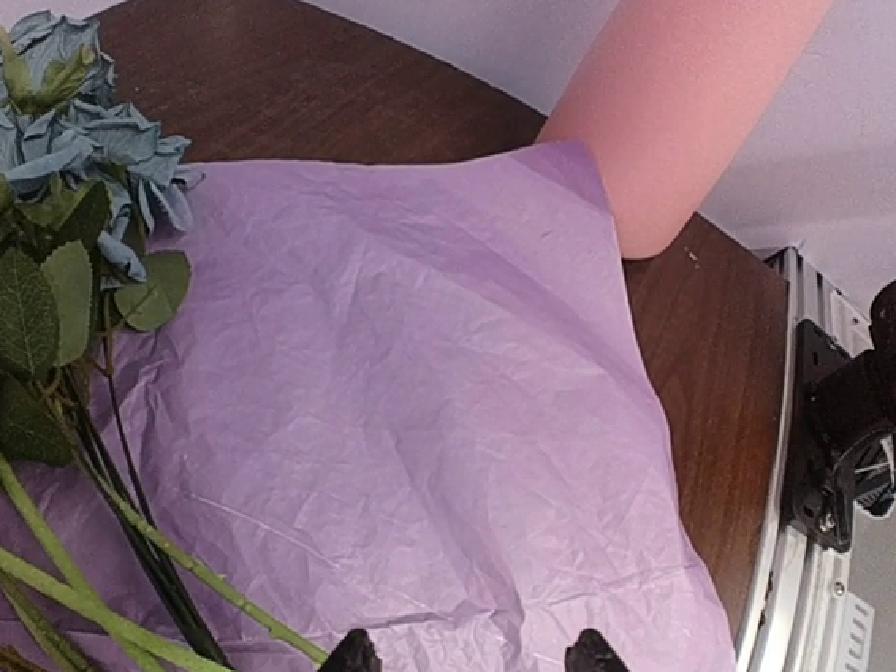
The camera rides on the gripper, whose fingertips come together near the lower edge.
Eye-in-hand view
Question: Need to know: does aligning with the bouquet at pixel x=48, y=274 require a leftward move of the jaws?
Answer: yes

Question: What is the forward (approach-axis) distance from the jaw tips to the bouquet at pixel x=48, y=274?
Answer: approximately 93 millimetres

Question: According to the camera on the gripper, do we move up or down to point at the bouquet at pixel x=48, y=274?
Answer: up

